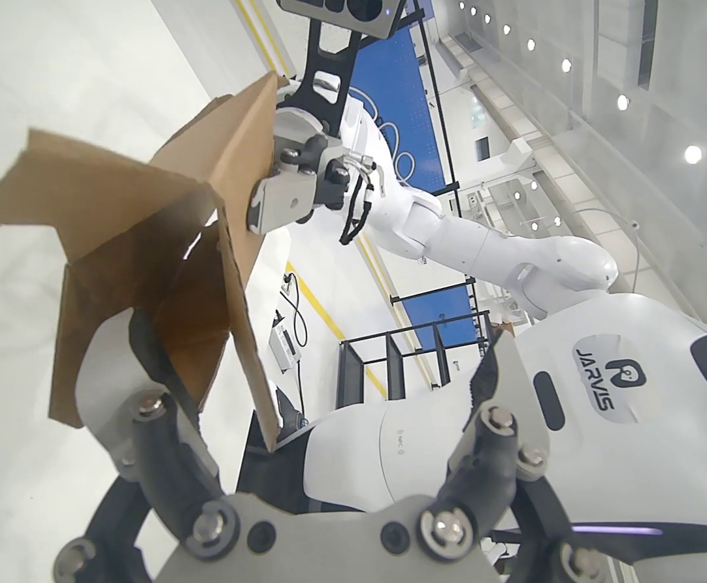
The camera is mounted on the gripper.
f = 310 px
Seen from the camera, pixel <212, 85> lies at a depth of 1.7 m.
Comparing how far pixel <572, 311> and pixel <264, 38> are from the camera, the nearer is pixel <572, 311>.
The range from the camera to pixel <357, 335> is 2.7 m.
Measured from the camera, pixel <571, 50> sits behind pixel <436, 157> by 1.0 m.
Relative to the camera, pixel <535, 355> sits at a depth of 0.4 m.
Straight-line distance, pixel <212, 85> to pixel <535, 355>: 2.0 m.
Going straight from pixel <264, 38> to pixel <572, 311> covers 3.0 m.
